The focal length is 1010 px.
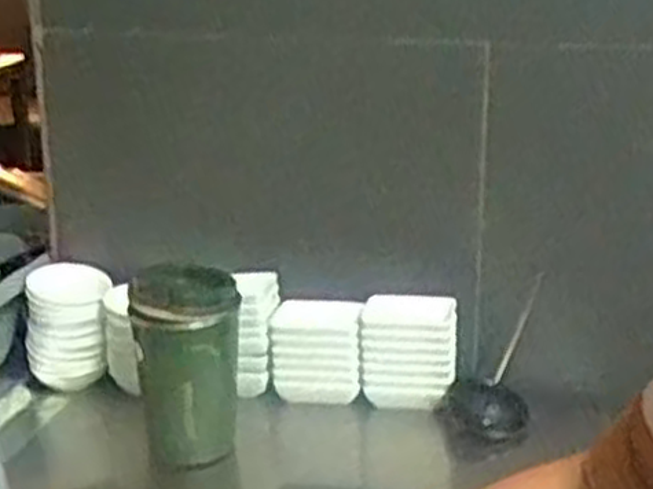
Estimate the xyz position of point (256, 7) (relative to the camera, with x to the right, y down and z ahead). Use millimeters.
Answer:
(-65, -219, 937)

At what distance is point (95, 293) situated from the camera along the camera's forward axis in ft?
3.048

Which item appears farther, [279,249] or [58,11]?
[279,249]

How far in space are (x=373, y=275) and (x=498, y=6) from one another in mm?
257

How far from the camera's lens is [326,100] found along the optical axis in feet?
2.883

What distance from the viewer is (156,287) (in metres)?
0.773

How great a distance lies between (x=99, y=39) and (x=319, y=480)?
1.444ft

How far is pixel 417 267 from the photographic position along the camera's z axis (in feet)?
2.933

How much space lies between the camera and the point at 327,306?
0.915 metres

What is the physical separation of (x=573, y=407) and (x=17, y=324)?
0.510m

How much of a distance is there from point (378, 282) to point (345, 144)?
0.431 feet

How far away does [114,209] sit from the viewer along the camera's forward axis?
1112mm

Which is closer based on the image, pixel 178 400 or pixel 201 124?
pixel 178 400

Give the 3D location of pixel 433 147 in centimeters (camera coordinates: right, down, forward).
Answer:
(9.3, -8.4, 87.1)

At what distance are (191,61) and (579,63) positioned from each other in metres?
0.364

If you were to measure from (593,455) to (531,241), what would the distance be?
1.711ft

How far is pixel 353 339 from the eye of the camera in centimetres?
88.0

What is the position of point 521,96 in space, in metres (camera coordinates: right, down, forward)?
(0.166, -0.125, 0.851)

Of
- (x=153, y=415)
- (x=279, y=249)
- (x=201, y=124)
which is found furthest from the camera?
(x=201, y=124)

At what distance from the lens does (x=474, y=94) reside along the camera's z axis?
2.740ft

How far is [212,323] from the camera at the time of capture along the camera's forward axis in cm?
76.5

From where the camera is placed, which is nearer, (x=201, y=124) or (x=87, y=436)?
(x=87, y=436)

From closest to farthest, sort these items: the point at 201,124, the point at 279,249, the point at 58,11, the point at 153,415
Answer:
1. the point at 153,415
2. the point at 58,11
3. the point at 279,249
4. the point at 201,124
